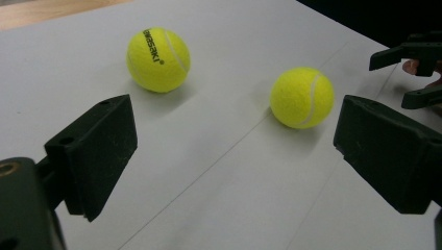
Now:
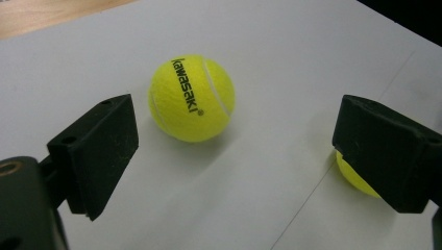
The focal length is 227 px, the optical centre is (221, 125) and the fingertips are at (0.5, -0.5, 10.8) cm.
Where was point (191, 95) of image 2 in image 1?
[154, 49]
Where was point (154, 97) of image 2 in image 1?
[129, 53]
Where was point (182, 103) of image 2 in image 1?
[149, 55]
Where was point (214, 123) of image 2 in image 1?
[172, 71]
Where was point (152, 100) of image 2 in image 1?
[128, 56]
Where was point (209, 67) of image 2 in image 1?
[168, 33]
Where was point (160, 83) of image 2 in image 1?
[133, 44]
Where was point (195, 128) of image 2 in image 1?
[158, 74]
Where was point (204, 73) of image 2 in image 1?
[164, 36]
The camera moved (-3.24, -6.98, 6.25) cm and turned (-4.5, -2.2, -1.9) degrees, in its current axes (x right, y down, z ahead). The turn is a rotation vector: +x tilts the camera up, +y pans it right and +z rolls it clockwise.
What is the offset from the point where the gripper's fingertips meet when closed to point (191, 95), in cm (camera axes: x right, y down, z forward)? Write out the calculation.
In image 1: (154, 49)
Lens distortion: small
Without the rotation = (154, 49) rotated by (4.5, 2.2, 1.9) degrees = (164, 27)
Disparity in y = 27 - 95 = -68 px
Pixels from centre = 27 - 125 = -98 px
Depth = (focal length * move down - pixels from centre * move ahead) / disparity = (227 * (-6.98) - (-98) * 6.25) / (-68) = (-1584.46 - (-612.5)) / (-68) = -971.96 / (-68) = 14.3 cm
Right of the camera = (x - centre x) * depth / focal length = (191 - 221) * 14.3 / 227 = -1.9 cm
Down from the camera = (y - centre y) * depth / focal length = (95 - 125) * 14.3 / 227 = -1.9 cm
Offset = (right, down, depth) - fingertips = (-1.9, -1.9, 14.3) - (0.5, -0.5, 10.8) = (-2.4, -1.4, 3.5) cm
Would closing now pinch that exact spot? no
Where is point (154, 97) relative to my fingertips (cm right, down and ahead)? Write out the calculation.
In image 1: (129, 53)
Lens distortion: small
Without the rotation = (129, 53) rotated by (4.5, 2.2, 1.9) degrees = (139, 31)
Disparity in y = 31 - 97 = -66 px
Pixels from centre = 31 - 125 = -94 px
Depth = (focal length * move down - pixels from centre * move ahead) / disparity = (227 * (-6.98) - (-94) * 6.25) / (-66) = (-1584.46 - (-587.5)) / (-66) = -996.96 / (-66) = 15.1 cm
Right of the camera = (x - centre x) * depth / focal length = (154 - 221) * 15.1 / 227 = -4.5 cm
Down from the camera = (y - centre y) * depth / focal length = (97 - 125) * 15.1 / 227 = -1.9 cm
Offset = (right, down, depth) - fingertips = (-4.5, -1.9, 15.1) - (0.5, -0.5, 10.8) = (-5.0, -1.4, 4.3) cm
Would closing now pinch that exact spot? no
